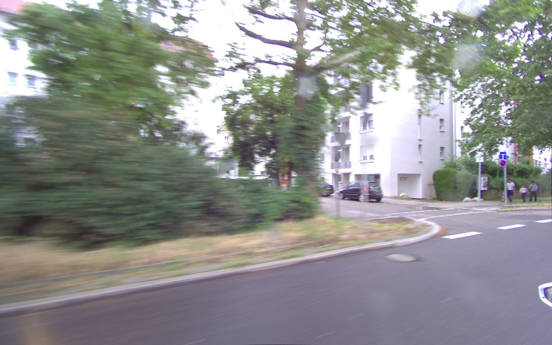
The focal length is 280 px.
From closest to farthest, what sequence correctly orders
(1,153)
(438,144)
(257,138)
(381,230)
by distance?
(1,153), (381,230), (257,138), (438,144)

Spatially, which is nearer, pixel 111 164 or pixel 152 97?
pixel 111 164

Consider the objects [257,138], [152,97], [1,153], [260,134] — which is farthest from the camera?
[257,138]

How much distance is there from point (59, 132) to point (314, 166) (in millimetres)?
5223

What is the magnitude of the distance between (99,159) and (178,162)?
121 centimetres

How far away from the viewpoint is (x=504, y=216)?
10984mm

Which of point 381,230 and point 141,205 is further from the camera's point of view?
point 381,230

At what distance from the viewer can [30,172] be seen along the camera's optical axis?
4.07 meters

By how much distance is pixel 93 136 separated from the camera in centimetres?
449

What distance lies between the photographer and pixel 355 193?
21837 millimetres

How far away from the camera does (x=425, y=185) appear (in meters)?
26.4

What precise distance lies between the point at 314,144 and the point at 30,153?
569 centimetres

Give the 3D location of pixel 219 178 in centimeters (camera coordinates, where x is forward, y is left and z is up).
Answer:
(573, 119, -8)

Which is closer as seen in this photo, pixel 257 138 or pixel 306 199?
pixel 306 199

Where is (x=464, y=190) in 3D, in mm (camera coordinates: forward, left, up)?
(23253, -15305, -1252)

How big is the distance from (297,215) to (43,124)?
202 inches

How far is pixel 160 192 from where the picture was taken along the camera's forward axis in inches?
193

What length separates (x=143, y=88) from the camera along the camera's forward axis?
5.14m

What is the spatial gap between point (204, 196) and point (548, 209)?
1664 centimetres

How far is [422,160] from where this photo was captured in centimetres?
2628

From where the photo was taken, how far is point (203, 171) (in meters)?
5.47

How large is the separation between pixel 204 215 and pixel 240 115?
10288mm

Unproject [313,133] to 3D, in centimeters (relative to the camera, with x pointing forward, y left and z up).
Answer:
(711, -88, 98)
